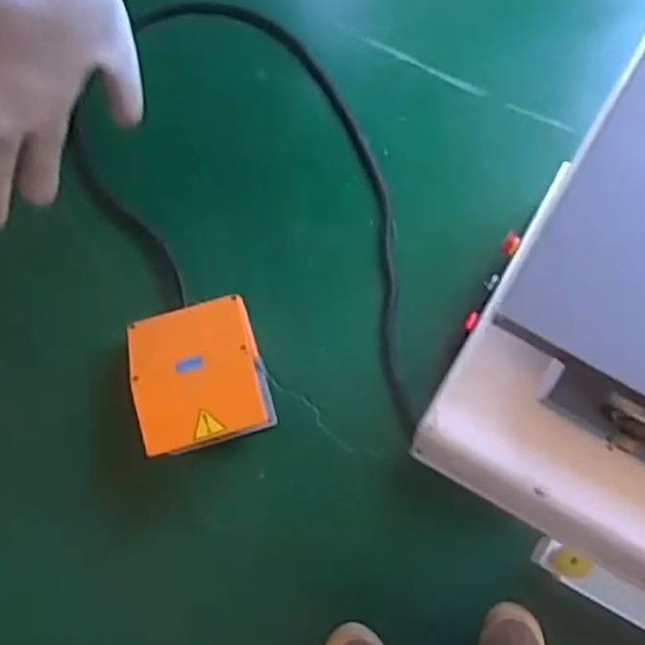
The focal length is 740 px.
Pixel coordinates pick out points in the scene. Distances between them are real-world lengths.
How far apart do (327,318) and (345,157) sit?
11.16 inches

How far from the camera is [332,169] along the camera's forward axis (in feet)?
4.243

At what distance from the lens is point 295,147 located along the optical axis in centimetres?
132.5

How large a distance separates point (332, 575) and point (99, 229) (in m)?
0.667

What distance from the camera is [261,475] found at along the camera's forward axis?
119.1cm

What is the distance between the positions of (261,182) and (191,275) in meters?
0.208

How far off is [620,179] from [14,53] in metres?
0.280

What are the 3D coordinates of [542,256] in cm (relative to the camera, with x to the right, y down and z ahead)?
(10.8, -3.1, 35.6)

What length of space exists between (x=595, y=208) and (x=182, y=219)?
0.993 m

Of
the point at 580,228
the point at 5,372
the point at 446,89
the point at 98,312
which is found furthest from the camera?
the point at 446,89

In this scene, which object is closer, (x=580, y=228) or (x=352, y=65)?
(x=580, y=228)

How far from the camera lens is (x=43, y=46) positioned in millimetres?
340

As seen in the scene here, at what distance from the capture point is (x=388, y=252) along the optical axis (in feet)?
4.040

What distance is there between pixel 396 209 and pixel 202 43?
0.458 m

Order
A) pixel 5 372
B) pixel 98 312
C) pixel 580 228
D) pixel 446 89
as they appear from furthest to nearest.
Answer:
1. pixel 446 89
2. pixel 98 312
3. pixel 5 372
4. pixel 580 228

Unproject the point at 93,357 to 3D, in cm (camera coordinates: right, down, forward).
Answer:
(-33.9, 6.0, 116.3)

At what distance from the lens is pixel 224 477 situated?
1.200 meters

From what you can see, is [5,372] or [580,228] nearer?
[580,228]

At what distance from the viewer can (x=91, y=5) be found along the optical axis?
1.088 feet

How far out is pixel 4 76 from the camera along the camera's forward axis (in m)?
0.342

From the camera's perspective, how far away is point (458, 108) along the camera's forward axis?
1307 millimetres

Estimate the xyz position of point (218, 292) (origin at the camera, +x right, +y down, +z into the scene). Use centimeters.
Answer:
(-16.2, -4.3, 123.9)

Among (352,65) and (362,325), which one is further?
(352,65)
